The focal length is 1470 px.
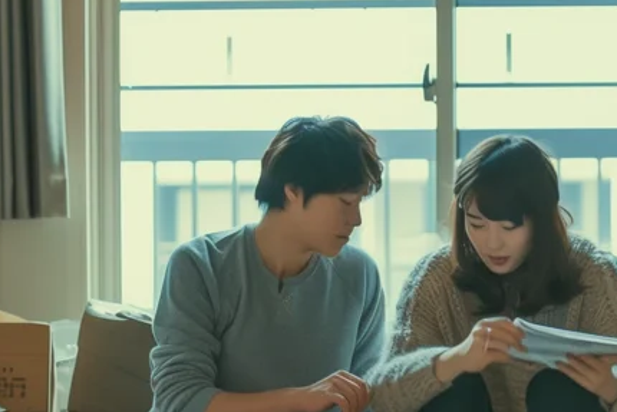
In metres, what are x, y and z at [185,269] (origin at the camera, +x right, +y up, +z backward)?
(-0.24, -0.12, -2.87)

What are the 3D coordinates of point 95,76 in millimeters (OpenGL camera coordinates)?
(-579, 351, -4060)

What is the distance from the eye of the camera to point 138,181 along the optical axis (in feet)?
13.8

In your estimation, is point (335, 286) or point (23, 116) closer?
point (335, 286)

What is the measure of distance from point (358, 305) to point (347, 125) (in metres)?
0.39

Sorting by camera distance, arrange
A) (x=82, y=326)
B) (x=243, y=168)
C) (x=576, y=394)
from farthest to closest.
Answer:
1. (x=243, y=168)
2. (x=82, y=326)
3. (x=576, y=394)

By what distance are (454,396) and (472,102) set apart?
59.0 inches

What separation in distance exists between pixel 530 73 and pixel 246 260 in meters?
1.38

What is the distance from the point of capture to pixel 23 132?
388 cm

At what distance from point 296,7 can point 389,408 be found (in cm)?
170

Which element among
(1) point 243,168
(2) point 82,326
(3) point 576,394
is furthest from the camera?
(1) point 243,168

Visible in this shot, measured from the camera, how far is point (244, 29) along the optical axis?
411cm

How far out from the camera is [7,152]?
152 inches

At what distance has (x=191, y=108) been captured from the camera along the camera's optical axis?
13.6 feet

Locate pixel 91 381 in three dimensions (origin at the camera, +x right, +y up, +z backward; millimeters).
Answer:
(-514, -415, -3506)

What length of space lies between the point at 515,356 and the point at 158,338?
29.6 inches

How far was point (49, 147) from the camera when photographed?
389cm

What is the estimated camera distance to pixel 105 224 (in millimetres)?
4066

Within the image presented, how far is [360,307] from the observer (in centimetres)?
297

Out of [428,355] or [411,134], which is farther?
[411,134]

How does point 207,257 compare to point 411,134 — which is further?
point 411,134

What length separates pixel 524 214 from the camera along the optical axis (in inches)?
106

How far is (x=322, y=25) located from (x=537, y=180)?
4.92 ft
